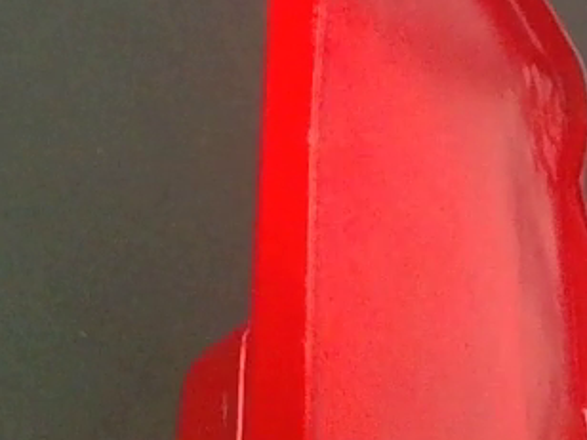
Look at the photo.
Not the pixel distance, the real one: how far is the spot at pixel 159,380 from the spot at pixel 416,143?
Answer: 19.8 centimeters.
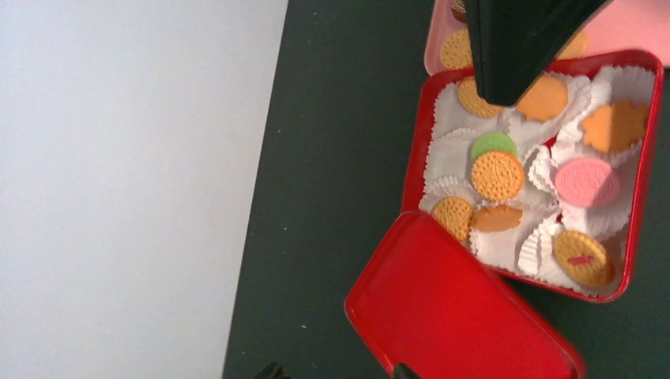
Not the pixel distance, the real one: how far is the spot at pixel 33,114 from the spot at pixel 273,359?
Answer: 47.6 centimeters.
